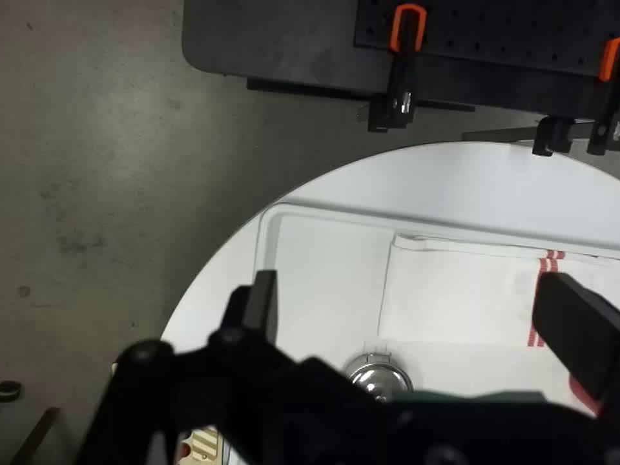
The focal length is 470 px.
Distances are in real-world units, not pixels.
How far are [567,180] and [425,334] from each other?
11.21 inches

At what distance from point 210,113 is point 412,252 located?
0.940 m

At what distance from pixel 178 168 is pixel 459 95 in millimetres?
1099

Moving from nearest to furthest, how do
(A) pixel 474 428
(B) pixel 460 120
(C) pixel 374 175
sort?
1. (A) pixel 474 428
2. (C) pixel 374 175
3. (B) pixel 460 120

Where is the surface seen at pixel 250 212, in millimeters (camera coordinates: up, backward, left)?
(62, -1458, 181)

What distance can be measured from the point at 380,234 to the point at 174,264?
1003 mm

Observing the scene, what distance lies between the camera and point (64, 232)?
4.746 feet

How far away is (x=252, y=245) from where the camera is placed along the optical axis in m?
0.651

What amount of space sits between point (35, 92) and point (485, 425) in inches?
61.59

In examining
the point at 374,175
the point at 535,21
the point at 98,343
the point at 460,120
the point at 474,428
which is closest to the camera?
the point at 474,428

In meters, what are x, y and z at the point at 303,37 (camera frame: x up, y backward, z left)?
(0.184, -0.448, 0.006)

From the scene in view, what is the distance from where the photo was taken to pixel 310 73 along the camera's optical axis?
0.455 m

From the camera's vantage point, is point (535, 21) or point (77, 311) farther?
point (77, 311)

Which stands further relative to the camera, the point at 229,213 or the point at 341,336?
the point at 229,213

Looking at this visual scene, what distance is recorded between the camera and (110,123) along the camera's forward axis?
1383 millimetres

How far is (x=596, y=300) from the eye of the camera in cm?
13.3

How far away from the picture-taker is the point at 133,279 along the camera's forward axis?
4.896 ft

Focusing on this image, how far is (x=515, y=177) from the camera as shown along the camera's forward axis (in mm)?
636

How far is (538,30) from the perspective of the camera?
17.61 inches

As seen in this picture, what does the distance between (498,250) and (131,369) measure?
612 mm

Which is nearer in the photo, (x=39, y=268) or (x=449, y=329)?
(x=449, y=329)

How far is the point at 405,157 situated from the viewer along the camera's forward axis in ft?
2.064

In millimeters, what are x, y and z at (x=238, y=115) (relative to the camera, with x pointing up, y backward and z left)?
(344, -1394, 209)
